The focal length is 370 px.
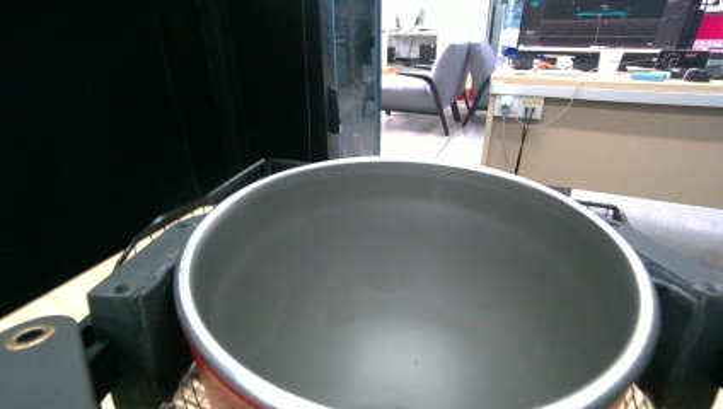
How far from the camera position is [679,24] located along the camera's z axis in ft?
4.80

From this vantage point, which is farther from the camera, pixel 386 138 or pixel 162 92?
pixel 386 138

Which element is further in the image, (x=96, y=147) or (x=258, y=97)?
(x=258, y=97)

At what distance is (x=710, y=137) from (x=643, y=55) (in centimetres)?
42.5

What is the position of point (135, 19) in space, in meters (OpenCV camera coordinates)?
(-0.702, -0.576, 1.146)

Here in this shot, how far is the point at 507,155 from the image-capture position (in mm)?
1499

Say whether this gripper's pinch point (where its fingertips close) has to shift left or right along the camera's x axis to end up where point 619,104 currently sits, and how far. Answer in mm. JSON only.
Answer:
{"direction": "right", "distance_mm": 897}

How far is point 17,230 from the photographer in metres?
0.98

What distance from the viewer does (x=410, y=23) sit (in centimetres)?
482.6

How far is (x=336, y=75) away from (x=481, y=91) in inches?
97.30

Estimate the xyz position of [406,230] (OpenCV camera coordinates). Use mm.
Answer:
(16, 9, 128)

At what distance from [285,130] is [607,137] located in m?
1.20

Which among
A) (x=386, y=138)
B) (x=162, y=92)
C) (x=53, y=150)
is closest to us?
(x=53, y=150)

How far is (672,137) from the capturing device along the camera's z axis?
1.27 metres

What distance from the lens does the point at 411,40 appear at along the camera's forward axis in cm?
489.5

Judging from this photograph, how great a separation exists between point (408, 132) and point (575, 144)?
6.806 ft

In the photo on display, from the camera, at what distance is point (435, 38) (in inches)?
186.93

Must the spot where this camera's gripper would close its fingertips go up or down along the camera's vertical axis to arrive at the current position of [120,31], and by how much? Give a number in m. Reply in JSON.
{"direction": "up", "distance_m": 0.529}

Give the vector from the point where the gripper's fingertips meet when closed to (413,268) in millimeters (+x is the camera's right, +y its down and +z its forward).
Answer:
(9, 16, 16)

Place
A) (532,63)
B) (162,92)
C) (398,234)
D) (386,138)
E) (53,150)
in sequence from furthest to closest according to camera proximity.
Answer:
(386,138), (532,63), (162,92), (53,150), (398,234)

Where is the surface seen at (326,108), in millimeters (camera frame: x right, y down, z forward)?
(-134, -376, 1453)

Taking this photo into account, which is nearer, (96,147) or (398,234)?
(398,234)

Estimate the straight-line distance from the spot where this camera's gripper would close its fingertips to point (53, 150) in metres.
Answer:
1.25

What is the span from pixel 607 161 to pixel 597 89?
27.4 cm

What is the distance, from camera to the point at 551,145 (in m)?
1.42

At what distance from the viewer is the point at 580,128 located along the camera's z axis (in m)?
1.36

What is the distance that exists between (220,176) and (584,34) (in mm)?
1669
